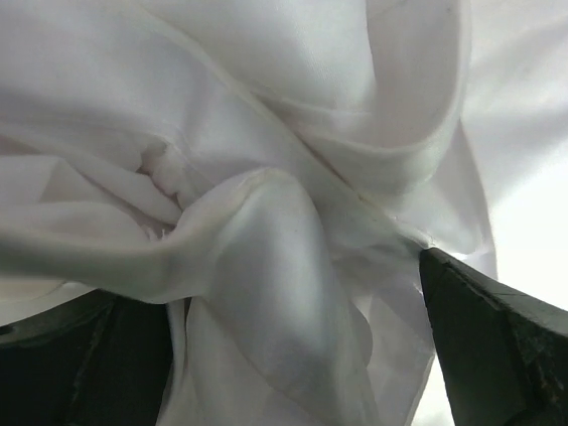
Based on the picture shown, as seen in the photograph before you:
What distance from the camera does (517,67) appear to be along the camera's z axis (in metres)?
0.140

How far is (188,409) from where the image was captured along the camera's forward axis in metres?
0.113

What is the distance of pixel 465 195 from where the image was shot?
0.456ft

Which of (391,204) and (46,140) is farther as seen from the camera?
(391,204)

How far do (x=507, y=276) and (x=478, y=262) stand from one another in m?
0.027

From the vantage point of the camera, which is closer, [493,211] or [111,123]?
[111,123]

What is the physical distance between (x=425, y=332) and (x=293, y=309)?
0.062 metres

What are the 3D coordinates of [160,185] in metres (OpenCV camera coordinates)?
(-0.033, -0.007, 0.107)

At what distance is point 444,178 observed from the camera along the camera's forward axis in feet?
0.442

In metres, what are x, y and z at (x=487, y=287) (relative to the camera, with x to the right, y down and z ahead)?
(0.053, 0.019, 0.099)

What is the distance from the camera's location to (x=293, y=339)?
0.102 metres

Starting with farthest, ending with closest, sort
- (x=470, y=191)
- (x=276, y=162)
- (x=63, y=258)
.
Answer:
(x=470, y=191) → (x=276, y=162) → (x=63, y=258)

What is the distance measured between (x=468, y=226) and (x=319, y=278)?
0.229 feet

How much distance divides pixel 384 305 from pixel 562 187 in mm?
94

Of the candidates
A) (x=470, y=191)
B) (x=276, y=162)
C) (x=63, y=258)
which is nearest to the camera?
(x=63, y=258)

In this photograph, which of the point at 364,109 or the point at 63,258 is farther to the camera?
the point at 364,109

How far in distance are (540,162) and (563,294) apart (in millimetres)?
70

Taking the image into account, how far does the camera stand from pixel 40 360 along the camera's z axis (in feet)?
0.227

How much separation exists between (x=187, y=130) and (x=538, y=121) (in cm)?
13.1

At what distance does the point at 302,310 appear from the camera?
10.1 cm

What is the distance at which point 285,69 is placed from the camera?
104 millimetres

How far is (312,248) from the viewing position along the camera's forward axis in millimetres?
103

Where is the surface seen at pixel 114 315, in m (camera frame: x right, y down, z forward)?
(-0.040, 0.024, 0.094)
